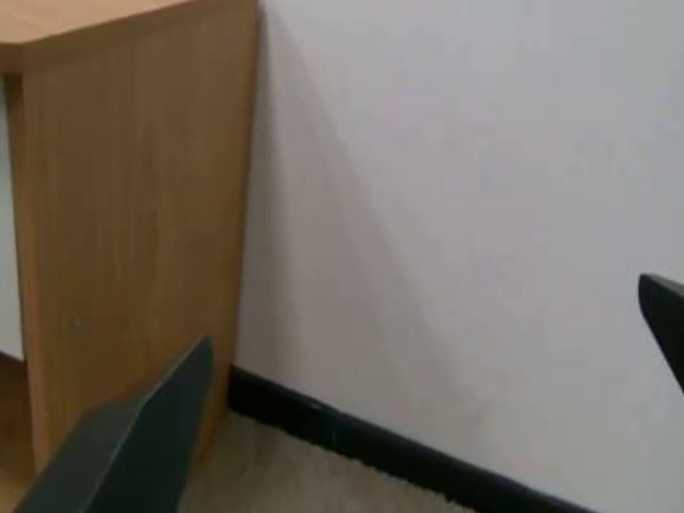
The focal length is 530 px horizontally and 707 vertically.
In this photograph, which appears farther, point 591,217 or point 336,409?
point 336,409

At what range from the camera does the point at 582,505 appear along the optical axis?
670 mm

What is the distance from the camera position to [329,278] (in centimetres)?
66.3

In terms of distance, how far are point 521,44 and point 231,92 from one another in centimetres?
29.6

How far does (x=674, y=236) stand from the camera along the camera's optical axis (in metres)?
0.528

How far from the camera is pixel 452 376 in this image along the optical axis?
661 millimetres

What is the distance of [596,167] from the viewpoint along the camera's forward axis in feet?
1.736

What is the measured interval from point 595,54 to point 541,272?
7.36 inches

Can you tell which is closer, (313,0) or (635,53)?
(635,53)

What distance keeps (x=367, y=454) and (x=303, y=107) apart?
0.362 m

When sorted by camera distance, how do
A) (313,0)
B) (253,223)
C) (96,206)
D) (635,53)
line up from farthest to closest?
(253,223)
(313,0)
(635,53)
(96,206)

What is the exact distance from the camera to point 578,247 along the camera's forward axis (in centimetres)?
56.2

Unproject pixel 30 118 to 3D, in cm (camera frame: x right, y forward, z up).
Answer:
(-17.4, 31.2, 5.8)

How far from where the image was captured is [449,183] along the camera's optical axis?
58.0cm

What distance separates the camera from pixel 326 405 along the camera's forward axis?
0.732 m

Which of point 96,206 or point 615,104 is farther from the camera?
point 615,104

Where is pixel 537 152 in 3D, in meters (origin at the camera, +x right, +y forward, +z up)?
(0.207, 0.542, 0.082)

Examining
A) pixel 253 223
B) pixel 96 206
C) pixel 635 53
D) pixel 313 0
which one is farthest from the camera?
pixel 253 223

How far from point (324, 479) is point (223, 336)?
193mm

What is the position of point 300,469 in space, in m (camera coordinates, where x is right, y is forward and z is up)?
(-0.053, 0.715, -0.212)

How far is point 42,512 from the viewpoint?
0.089 meters

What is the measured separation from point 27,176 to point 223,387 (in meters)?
0.446

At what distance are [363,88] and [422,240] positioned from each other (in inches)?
5.77
